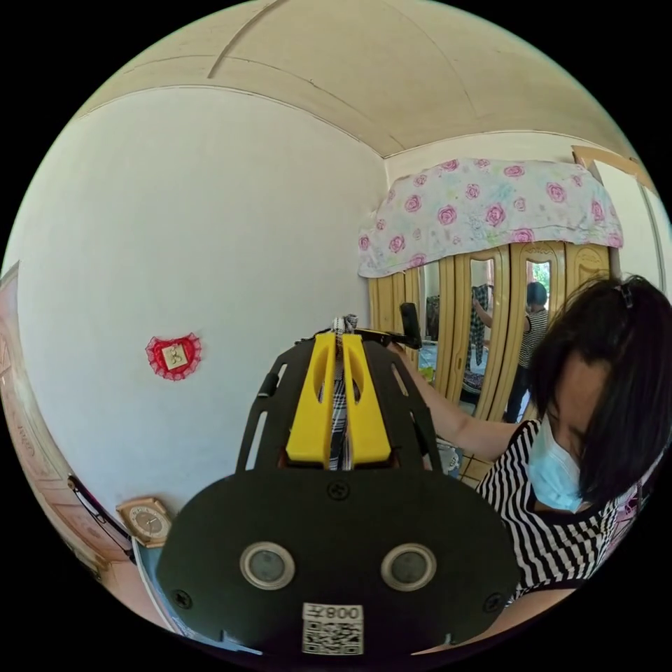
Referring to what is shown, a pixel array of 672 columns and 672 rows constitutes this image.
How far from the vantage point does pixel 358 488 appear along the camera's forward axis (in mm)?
48

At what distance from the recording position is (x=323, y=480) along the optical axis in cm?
5.0

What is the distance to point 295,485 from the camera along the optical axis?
4.8 centimetres

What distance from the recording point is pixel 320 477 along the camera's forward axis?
0.050 meters

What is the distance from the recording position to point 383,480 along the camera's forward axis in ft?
0.163

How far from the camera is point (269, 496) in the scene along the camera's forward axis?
4.4cm
